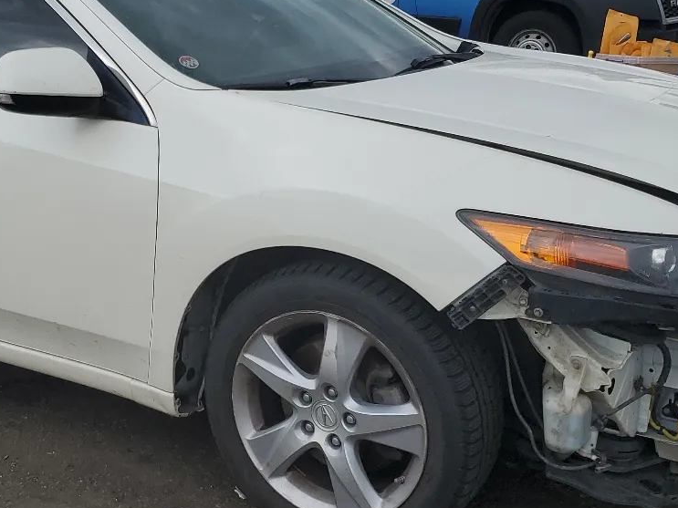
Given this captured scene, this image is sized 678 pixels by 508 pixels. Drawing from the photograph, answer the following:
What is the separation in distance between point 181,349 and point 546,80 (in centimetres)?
144

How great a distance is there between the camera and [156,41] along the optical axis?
11.4 feet

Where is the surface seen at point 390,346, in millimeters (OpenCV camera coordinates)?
(122, 223, 2959)

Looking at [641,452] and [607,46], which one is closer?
[641,452]

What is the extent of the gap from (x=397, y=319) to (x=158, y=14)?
131 cm

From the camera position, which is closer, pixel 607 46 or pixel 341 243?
pixel 341 243

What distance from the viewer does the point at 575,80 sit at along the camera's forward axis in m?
3.84

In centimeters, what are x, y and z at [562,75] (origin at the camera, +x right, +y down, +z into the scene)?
(72, -58, 395)

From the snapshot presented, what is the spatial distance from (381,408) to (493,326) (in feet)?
1.13

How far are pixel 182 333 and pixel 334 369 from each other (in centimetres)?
48

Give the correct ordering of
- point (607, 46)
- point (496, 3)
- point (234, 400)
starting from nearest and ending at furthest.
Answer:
point (234, 400)
point (607, 46)
point (496, 3)

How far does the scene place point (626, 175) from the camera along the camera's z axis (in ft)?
9.63

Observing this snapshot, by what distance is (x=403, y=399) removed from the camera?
10.0 ft

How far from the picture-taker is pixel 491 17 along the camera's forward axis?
34.1 ft

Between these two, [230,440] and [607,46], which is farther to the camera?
[607,46]

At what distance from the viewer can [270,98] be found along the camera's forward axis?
3.28m

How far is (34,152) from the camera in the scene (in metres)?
3.40

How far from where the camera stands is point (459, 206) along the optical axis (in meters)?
2.88

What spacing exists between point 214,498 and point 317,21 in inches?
63.1

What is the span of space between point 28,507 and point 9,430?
1.89 ft

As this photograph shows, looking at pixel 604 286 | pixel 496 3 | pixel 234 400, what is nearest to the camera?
pixel 604 286

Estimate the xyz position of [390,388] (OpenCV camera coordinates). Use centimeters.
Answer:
(13, 34, 309)

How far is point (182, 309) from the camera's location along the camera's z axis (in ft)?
10.7
